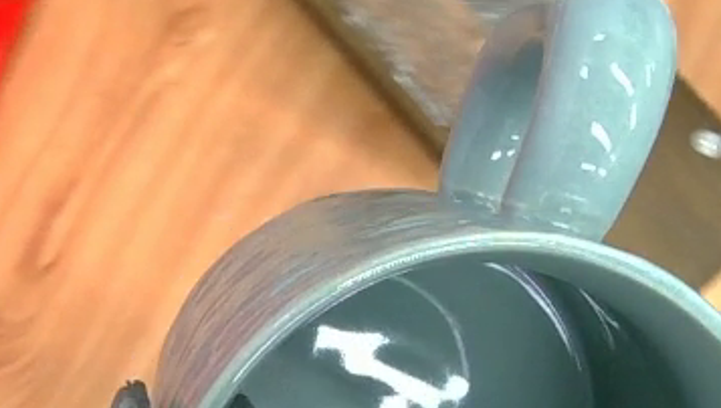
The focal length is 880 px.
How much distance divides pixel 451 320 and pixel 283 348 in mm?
33

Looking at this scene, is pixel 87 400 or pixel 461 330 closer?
pixel 461 330

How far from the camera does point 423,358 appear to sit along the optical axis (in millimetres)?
175

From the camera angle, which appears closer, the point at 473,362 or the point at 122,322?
the point at 473,362

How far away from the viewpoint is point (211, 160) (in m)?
0.401

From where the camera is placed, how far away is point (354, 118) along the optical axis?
1.361 ft

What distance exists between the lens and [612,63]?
128 mm

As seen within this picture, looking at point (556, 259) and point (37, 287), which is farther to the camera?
point (37, 287)

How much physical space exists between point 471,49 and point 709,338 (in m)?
0.211

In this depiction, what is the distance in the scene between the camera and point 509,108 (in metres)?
0.145

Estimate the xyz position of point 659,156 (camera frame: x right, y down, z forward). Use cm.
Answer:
(12.3, -1.8, 39.9)

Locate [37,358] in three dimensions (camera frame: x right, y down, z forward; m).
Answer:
(-0.143, 0.068, 0.366)

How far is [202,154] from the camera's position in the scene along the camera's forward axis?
15.79 inches

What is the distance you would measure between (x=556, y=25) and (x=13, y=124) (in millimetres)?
322

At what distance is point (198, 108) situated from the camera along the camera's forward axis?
0.407 metres

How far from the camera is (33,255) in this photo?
378mm

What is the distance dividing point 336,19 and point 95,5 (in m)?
0.116

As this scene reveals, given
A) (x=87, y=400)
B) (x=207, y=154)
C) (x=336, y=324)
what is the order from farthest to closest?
(x=207, y=154), (x=87, y=400), (x=336, y=324)

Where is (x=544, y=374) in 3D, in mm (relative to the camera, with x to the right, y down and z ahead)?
(35, 34, 177)

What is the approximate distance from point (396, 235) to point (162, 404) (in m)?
0.042

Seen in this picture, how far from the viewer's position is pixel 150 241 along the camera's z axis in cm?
38.7

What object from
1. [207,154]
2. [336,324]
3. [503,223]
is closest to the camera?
[503,223]
